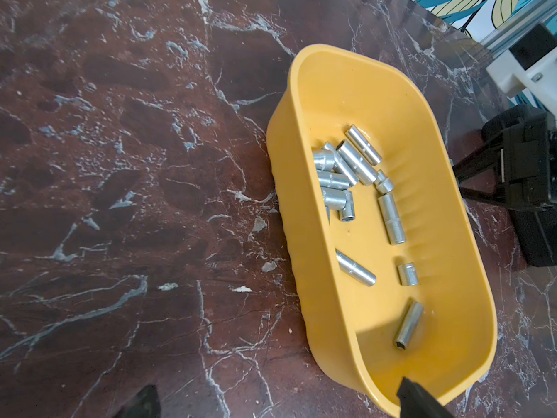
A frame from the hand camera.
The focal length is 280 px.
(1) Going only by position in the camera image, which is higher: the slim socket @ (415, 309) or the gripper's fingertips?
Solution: The slim socket @ (415, 309).
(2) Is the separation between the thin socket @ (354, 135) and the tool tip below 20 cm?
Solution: No.
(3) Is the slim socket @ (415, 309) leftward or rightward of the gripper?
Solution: Right.
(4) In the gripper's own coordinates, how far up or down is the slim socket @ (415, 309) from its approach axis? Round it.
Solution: Down: 9 cm.
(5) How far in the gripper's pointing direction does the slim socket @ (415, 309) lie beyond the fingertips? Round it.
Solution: 15 cm.
